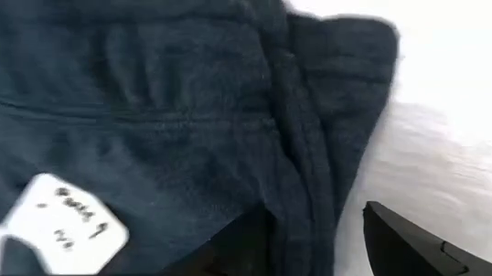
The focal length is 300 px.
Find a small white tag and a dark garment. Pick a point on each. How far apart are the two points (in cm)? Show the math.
Small white tag: pixel (59, 218), depth ≈ 13.0 cm
Dark garment: pixel (196, 105), depth ≈ 12.2 cm
Offset in the image plane ≈ 8.0 cm
Depth offset = 13.0 − 12.2 = 0.8 cm
Distance = √(offset in the image plane² + depth offset²) = √(8.0² + 0.8²) = 8.0 cm
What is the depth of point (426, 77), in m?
0.105
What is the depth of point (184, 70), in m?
0.123
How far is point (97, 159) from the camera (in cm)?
12.9
